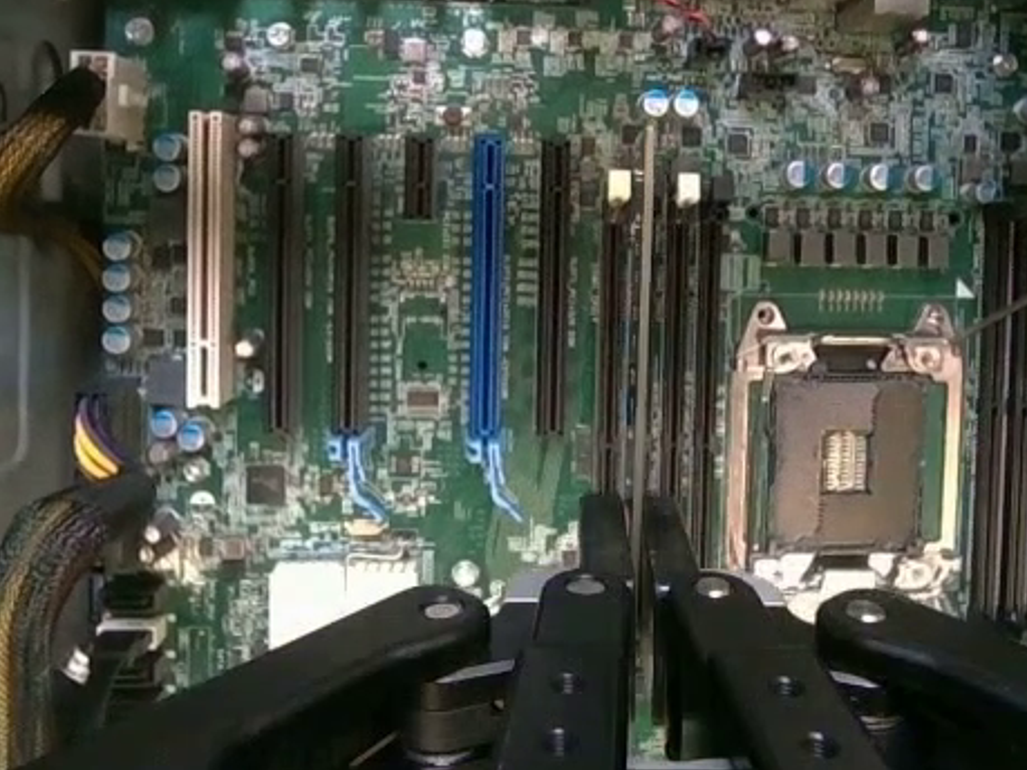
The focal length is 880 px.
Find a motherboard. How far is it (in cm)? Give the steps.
Position in the image: (462, 267)
Edge pixels: (104, 343), (985, 265)
Size in pixels = √((985 − 104)² + (343 − 265)²) = 884 px
True size ≈ 27.4 cm
Depth = focal length × true size / size in pixels = 880 × 27.4 / 884 = 27.3 cm
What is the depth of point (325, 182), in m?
0.269
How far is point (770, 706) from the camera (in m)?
0.080
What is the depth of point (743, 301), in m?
0.279
